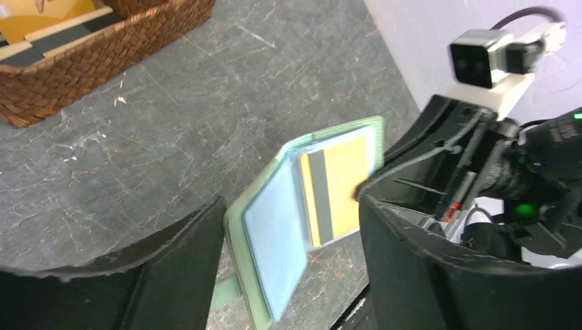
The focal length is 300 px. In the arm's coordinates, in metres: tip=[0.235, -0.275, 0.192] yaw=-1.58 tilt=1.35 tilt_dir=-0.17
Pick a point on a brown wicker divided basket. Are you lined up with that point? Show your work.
Brown wicker divided basket: pixel (41, 87)
Going straight down, the gripper lands at: (264, 214)
Offset right in the picture ≈ -0.132 m
Offset up in the picture ≈ 0.094 m
Picture right, in the arm's axes = (cos(yaw), sin(yaw)) = (cos(-1.58), sin(-1.58)) = (-0.009, -1.000)
Picture up, in the arm's axes = (-sin(yaw), cos(yaw)) = (1.000, -0.009)
Move = offset right · picture right + offset up · picture up = -0.132 · (-0.009, -1.000) + 0.094 · (1.000, -0.009) = (0.095, 0.131) m
Goal = tip + move = (0.235, -0.275) + (0.095, 0.131) = (0.330, -0.144) m
Length of the move = √(0.095² + 0.131²) = 0.162 m
Lined up (within 0.02 m)? 0.162 ≥ 0.02, so no
